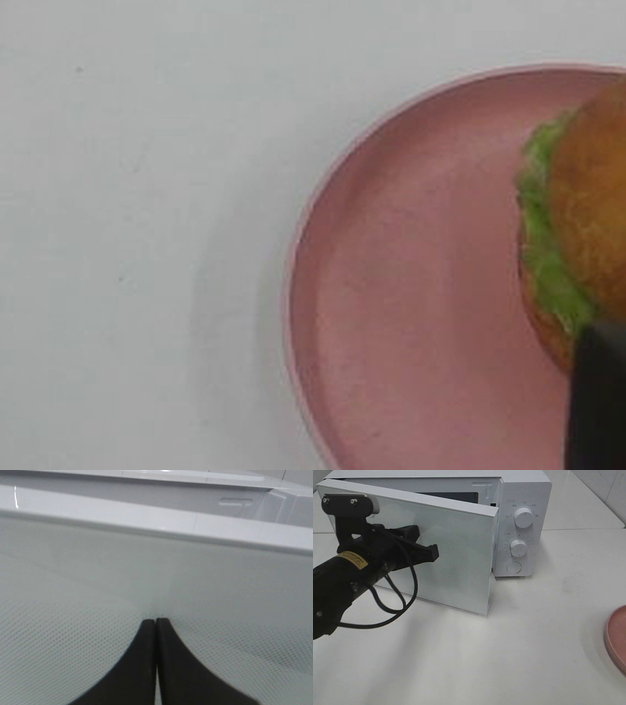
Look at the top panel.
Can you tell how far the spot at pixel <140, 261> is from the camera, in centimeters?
41.0cm, roughly.
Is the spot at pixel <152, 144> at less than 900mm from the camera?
yes
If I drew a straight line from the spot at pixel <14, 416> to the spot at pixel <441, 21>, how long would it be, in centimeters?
~24.1cm
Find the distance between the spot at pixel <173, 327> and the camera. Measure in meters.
Close to 0.395m.
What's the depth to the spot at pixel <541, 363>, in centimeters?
It's about 38.3cm away.
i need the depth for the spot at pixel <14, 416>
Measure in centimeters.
Its depth is about 37.7cm.
